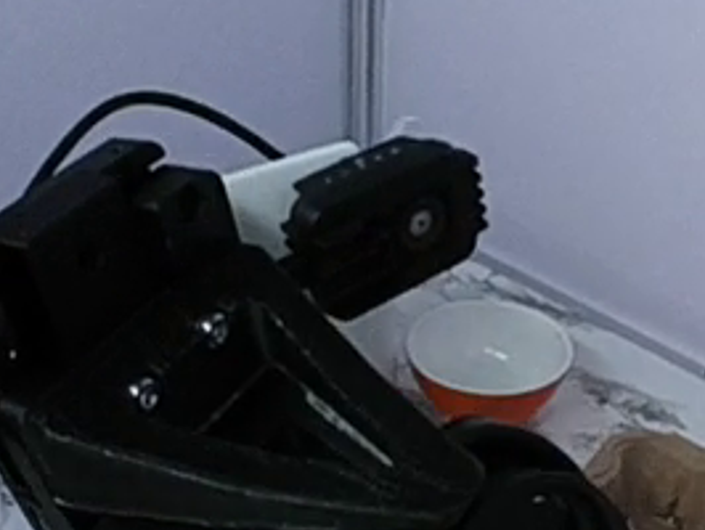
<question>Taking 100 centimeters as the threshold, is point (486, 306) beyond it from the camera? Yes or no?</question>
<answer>no</answer>
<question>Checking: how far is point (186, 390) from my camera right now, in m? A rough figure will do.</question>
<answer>about 0.17 meters</answer>
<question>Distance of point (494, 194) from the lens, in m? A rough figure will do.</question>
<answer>about 0.87 meters</answer>
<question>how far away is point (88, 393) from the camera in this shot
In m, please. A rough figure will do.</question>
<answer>about 0.17 meters</answer>
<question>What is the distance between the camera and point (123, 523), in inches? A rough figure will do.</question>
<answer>about 7 inches</answer>
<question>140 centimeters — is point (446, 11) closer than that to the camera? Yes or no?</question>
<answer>yes</answer>
